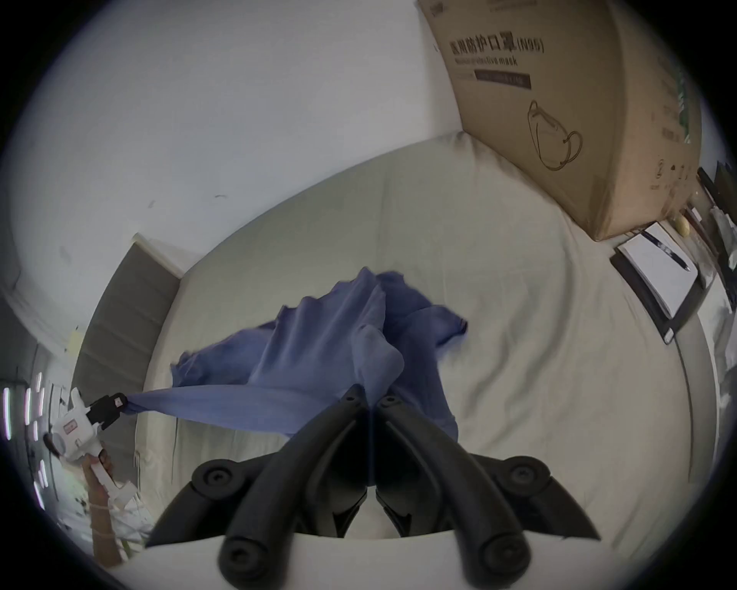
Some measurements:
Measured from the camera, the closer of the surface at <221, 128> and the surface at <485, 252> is the surface at <485, 252>.
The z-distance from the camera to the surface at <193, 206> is 68.8 centimetres.
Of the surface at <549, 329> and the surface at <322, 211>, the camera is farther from the surface at <322, 211>.
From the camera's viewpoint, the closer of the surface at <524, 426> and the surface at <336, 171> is the surface at <524, 426>.
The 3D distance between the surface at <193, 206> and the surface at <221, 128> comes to 37.1 centimetres.
